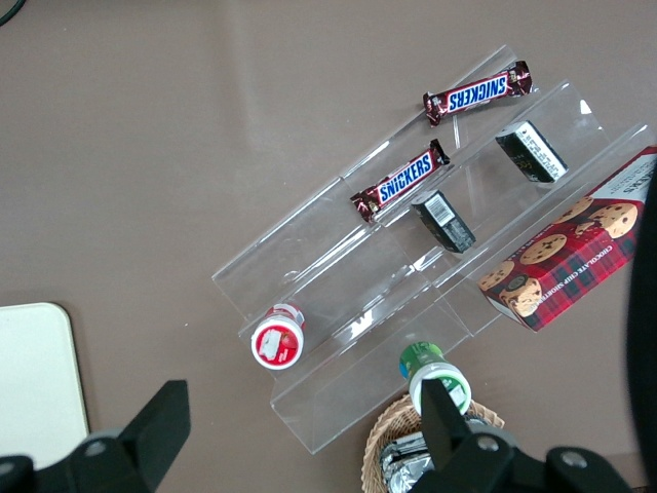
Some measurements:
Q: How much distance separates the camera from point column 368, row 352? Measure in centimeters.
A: about 51.0 cm
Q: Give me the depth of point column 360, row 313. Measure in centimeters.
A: about 59.8 cm
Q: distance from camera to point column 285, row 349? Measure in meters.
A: about 0.428 m
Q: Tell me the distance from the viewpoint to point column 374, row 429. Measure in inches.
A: about 23.3 in
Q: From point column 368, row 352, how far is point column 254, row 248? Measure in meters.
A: about 0.218 m
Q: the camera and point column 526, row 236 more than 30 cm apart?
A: yes
